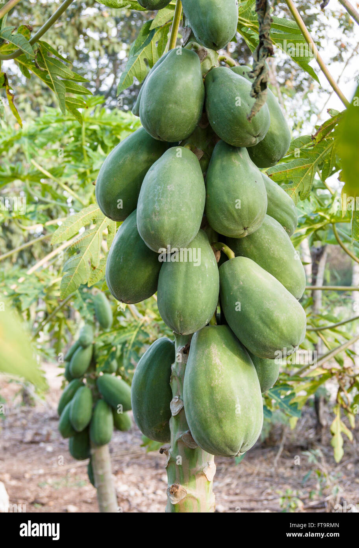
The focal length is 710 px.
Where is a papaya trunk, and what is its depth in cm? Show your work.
Location: (186, 452)
Endpoints: (176, 336), (191, 511)
Size in pixels = sqrt((191 - 176)^2 + (511 - 336)^2) = 176 px
Actual size: about 31.3 cm
Distance = focal length * actual size / size in pixels = 710 * 31.3 / 176 = 126.3 cm
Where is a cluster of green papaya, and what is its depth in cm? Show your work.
Location: (92, 393)
Endpoints: (90, 480), (98, 292)
Size in pixels = sqrt((98 - 90)^2 + (480 - 292)^2) = 188 px
Actual size: about 86.8 cm
Distance = focal length * actual size / size in pixels = 710 * 86.8 / 188 = 327.8 cm
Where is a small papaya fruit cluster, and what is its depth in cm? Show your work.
Location: (191, 230)
Endpoints: (194, 0), (217, 453)
Size in pixels = sqrt((217 - 194)^2 + (453 - 0)^2) = 454 px
Actual size: about 78.3 cm
Distance = focal length * actual size / size in pixels = 710 * 78.3 / 454 = 122.5 cm
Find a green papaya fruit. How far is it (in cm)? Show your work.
Location: (221, 393)
Endpoints: (211, 325), (230, 456)
Size in pixels = sqrt((230 - 211)^2 + (456 - 325)^2) = 132 px
Actual size: about 21.8 cm
Distance = focal length * actual size / size in pixels = 710 * 21.8 / 132 = 117.3 cm
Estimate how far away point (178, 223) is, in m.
1.18
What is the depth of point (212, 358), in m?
1.19
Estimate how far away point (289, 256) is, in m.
1.29
